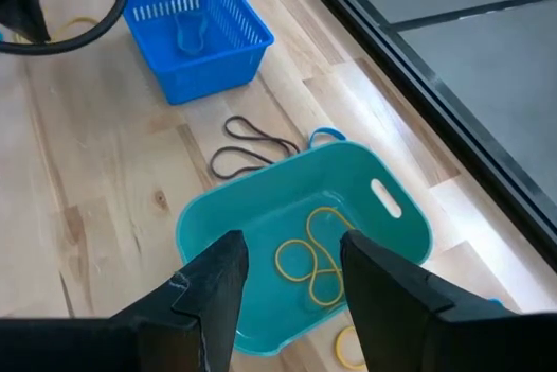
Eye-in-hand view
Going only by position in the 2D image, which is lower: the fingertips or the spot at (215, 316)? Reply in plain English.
The spot at (215, 316) is lower in the 2D image.
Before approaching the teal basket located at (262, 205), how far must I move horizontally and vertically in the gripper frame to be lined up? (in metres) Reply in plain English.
The in-plane displacement from the gripper axis to the teal basket located at (262, 205) amounts to 0.014 metres left and 0.049 metres down.
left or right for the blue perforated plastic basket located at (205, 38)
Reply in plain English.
The blue perforated plastic basket located at (205, 38) lies to the gripper's left.
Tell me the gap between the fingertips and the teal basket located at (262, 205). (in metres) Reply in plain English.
The gap between the jaw tips and the teal basket located at (262, 205) is about 0.156 metres.
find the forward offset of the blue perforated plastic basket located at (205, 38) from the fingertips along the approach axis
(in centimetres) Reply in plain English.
Only counting the approach direction, the blue perforated plastic basket located at (205, 38) is forward of the fingertip plane by 31.9 centimetres.
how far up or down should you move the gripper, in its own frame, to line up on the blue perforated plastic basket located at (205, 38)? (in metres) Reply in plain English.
For the arm to point straight at the blue perforated plastic basket located at (205, 38), its up/down shift in the end effector's frame is 0.078 metres up.
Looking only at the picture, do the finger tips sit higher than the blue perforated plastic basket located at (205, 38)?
No.
